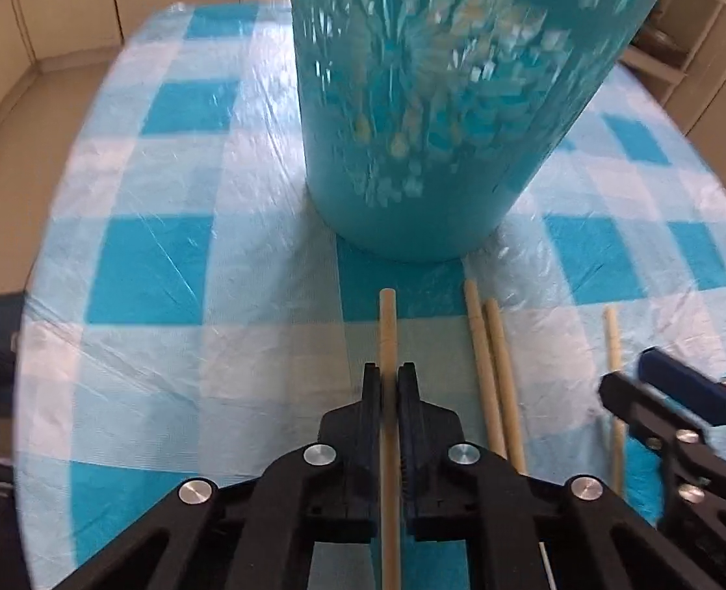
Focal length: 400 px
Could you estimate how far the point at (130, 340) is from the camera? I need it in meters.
0.14m.
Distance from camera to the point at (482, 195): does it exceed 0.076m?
Yes.
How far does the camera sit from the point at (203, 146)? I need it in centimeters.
19cm.
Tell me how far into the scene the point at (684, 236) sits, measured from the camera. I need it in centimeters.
21cm.
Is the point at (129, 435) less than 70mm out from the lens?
No.
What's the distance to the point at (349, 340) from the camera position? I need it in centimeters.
15cm.
